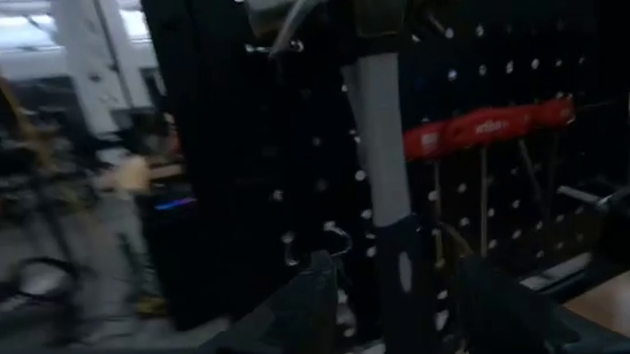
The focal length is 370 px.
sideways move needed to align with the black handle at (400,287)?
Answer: right: 1.0 cm
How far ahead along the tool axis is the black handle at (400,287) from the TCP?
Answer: 9.6 cm
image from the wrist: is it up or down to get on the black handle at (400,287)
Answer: down
